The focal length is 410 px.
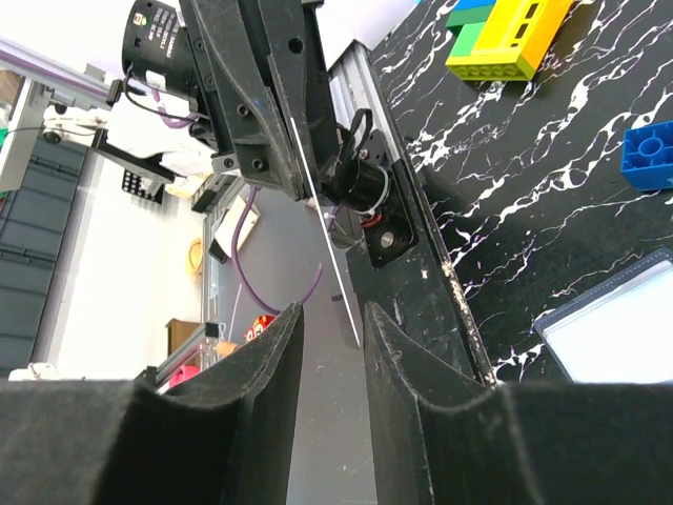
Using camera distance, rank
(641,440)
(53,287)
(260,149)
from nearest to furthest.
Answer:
(641,440)
(260,149)
(53,287)

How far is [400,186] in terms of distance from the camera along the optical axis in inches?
20.13

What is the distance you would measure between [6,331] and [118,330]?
1.530 feet

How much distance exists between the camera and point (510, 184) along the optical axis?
0.396 meters

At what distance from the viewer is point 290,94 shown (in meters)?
0.191

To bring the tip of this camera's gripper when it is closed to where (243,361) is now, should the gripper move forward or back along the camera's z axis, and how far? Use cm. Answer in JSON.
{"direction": "back", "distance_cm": 5.8}

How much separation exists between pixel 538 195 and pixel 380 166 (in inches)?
8.06

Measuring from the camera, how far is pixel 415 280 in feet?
1.507

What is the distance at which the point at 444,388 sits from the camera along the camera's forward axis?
0.074 metres

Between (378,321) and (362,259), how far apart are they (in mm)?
415

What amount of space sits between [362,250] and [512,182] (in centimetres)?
20.9

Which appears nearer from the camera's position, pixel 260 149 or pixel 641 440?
pixel 641 440

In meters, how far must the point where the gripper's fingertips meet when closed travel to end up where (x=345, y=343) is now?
0.379

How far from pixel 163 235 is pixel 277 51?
8.650 ft

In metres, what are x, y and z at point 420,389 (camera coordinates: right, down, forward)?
(0.015, 0.024, 0.073)

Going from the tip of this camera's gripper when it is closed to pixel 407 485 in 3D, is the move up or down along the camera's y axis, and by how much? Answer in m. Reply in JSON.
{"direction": "down", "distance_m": 0.017}

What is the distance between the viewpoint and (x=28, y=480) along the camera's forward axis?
29mm

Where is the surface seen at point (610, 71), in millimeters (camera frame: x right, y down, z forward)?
(235, -159, 350)

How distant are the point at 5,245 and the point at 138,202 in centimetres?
75.6

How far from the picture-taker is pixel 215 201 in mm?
1041

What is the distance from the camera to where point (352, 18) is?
0.647 metres

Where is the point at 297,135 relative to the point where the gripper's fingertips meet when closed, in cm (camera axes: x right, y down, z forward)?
(-1.6, -7.3, 3.1)

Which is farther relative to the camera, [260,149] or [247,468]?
[260,149]

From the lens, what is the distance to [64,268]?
2.145m

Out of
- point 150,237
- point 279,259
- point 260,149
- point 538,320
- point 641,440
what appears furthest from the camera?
point 150,237

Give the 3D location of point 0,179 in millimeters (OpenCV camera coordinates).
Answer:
(-656, -151, 794)

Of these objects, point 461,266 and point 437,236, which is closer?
point 461,266
